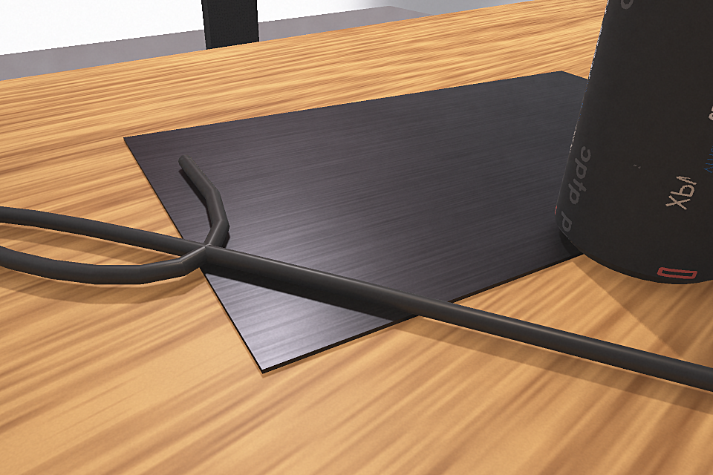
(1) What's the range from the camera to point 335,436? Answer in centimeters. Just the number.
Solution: 14.8
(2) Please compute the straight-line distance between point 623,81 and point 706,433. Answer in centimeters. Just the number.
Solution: 11.2
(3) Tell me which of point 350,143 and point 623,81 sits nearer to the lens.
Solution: point 623,81
